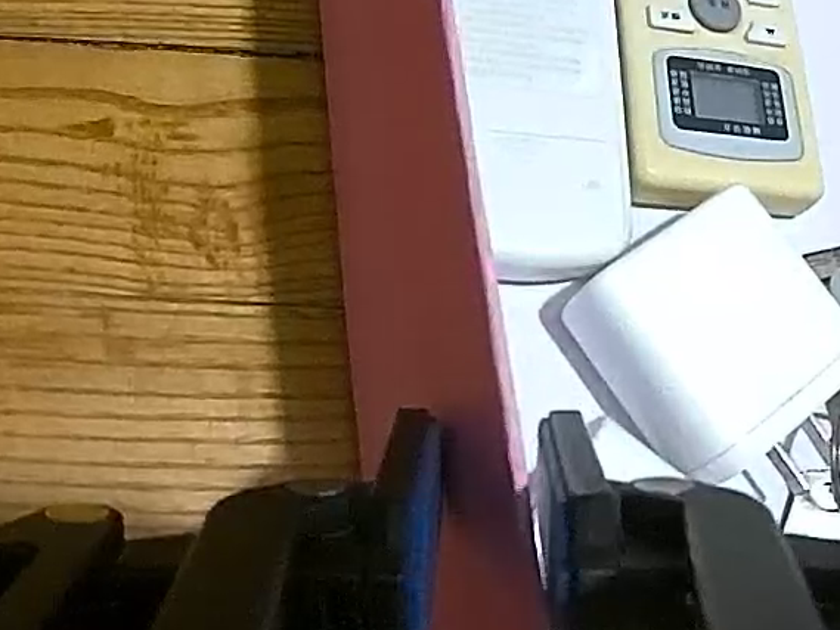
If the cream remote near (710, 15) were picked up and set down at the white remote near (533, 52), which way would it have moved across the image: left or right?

left

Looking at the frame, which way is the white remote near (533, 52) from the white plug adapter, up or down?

up

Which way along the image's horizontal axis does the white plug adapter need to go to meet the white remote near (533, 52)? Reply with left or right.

left

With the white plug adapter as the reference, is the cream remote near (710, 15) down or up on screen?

up

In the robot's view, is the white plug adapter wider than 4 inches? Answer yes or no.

no

